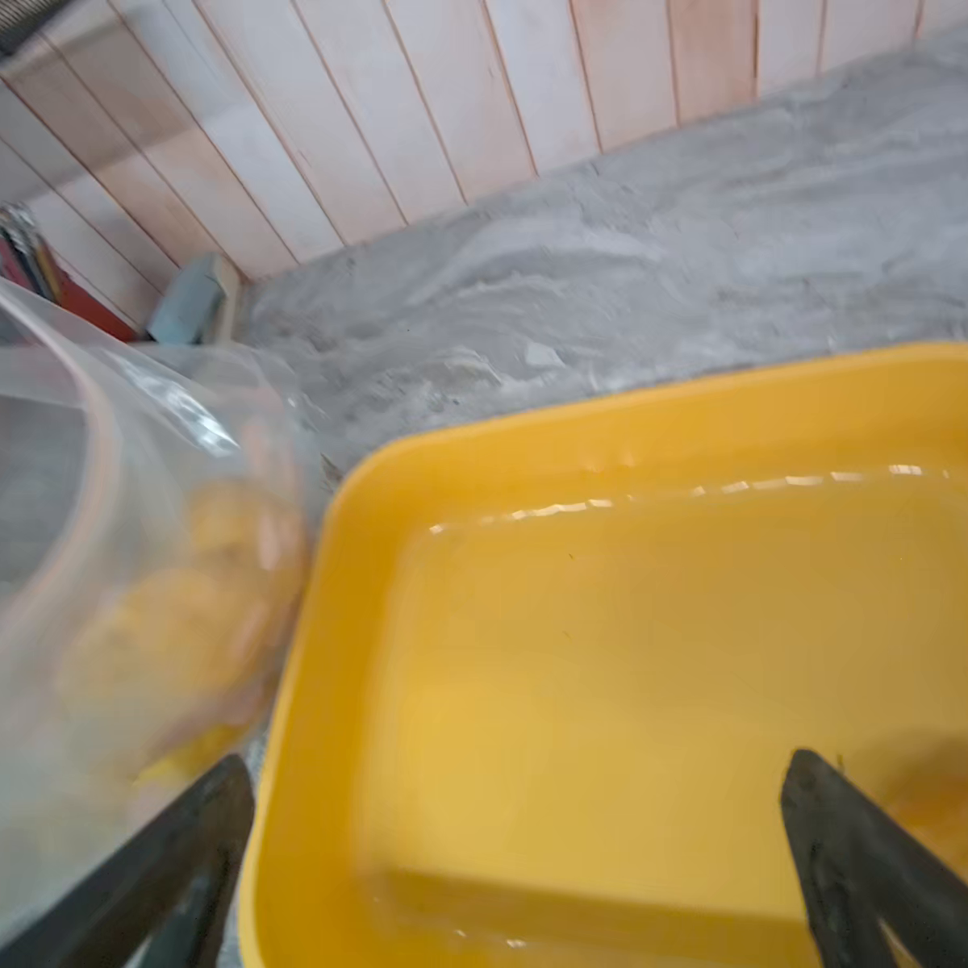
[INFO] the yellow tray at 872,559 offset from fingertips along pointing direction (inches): 6.5
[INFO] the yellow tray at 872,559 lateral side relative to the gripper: right
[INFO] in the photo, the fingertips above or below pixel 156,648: below
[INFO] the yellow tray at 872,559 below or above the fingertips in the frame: above
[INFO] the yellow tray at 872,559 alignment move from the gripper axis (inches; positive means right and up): 6.9, -2.6
